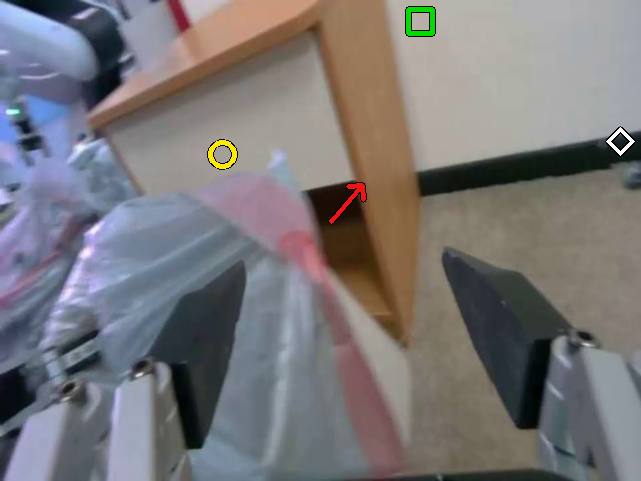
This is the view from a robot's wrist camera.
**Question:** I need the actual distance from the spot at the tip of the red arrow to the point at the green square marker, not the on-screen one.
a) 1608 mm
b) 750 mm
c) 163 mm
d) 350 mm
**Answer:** d

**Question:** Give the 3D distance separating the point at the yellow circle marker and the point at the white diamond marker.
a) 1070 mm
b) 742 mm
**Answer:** b

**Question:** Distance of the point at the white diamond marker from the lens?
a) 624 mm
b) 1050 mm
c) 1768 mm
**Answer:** a

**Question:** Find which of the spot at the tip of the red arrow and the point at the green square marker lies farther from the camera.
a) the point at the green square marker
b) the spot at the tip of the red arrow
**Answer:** a

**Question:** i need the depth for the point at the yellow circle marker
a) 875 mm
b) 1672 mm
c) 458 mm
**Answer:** c

